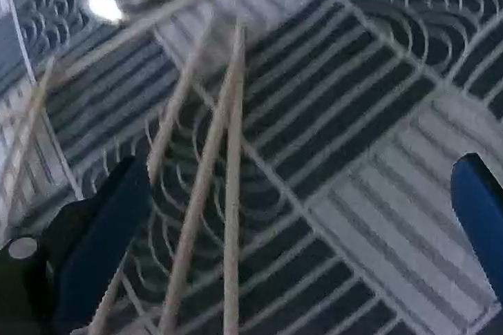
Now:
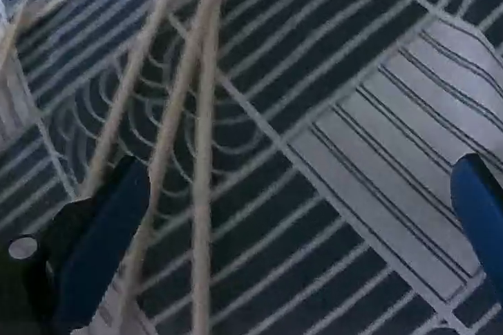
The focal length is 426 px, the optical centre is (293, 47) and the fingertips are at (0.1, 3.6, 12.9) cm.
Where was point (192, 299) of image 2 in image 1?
out of view
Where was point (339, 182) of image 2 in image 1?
[354, 244]
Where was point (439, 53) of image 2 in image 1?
[447, 126]
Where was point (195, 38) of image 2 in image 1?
[221, 108]
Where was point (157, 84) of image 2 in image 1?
[187, 152]
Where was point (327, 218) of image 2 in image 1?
[344, 276]
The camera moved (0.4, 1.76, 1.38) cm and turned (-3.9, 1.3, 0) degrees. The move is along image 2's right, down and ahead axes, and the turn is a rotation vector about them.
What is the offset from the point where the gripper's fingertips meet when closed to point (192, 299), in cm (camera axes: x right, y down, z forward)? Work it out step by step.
In image 1: out of view, so can't triangulate
Depth by eye ≈ 11.4 cm
Right of the camera ≈ -3.2 cm
Down from the camera ≈ 7.9 cm
Offset = (right, down, depth) − fingertips = (-3.2, 7.9, 11.4) − (0.1, 3.6, 12.9) = (-3.3, 4.3, -1.5) cm
Between the fingers? no
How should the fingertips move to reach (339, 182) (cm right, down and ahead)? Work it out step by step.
In image 1: (354, 244)
Lens distortion: too large to triangulate
Depth by eye ≈ 12.8 cm
Right of the camera = (x − centre x) × depth ÷ focal length = (339 − 293) × 12.8 ÷ 426 = 1.4 cm
Down from the camera = (y − centre y) × depth ÷ focal length = (182 − 47) × 12.8 ÷ 426 = 4.1 cm
Offset = (right, down, depth) − fingertips = (1.4, 4.1, 12.8) − (0.1, 3.6, 12.9) = (1.3, 0.5, -0.1) cm
Between the fingers? yes
